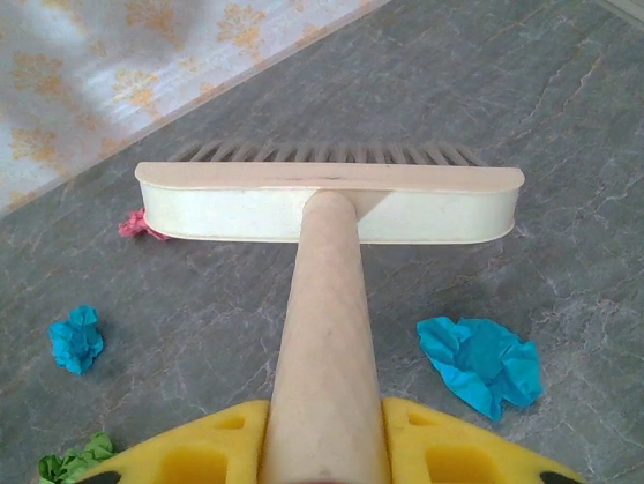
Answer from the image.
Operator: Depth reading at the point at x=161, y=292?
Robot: ~38.5 centimetres
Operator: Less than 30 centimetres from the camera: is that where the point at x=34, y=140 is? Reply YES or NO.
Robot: NO
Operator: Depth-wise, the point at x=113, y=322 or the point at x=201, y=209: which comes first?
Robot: The point at x=201, y=209
